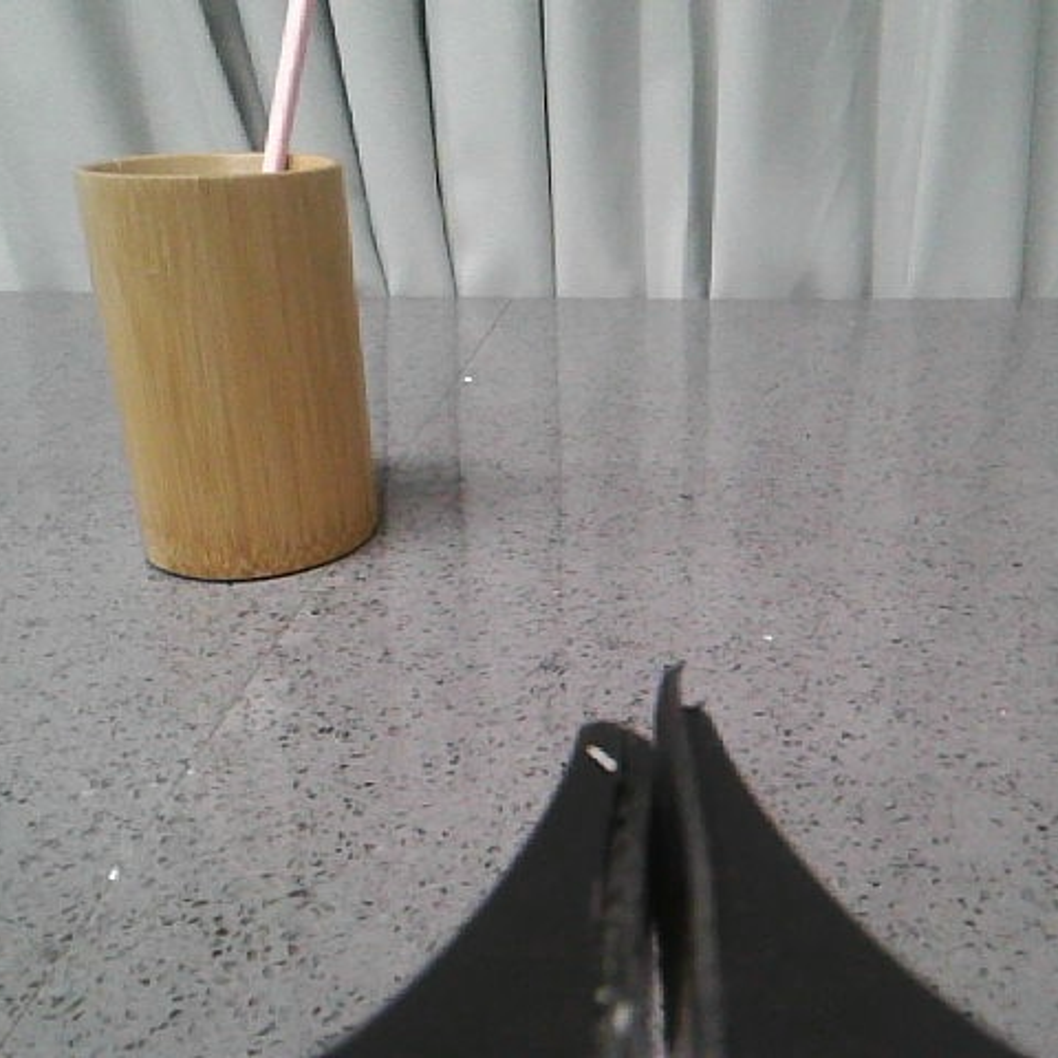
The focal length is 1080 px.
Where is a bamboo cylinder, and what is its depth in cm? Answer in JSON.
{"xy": [234, 364], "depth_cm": 33.6}
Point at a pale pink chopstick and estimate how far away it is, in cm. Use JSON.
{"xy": [285, 84], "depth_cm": 38.1}
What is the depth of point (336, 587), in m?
0.360
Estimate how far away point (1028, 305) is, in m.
0.736
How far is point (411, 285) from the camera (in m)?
0.770
